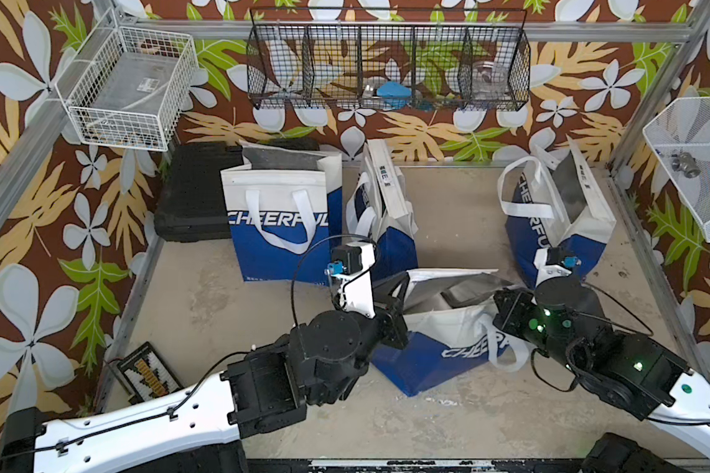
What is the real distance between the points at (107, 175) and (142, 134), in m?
0.204
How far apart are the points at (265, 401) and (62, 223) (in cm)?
56.2
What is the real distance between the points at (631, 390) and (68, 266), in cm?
88.8
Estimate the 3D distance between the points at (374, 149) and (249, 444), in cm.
57.8
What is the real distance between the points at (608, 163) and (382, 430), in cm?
93.8
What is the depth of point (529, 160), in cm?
91.3
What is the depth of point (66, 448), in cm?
42.8
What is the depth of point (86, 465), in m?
0.424
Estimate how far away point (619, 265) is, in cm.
103.7
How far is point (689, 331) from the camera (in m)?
0.989
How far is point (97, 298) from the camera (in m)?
0.908
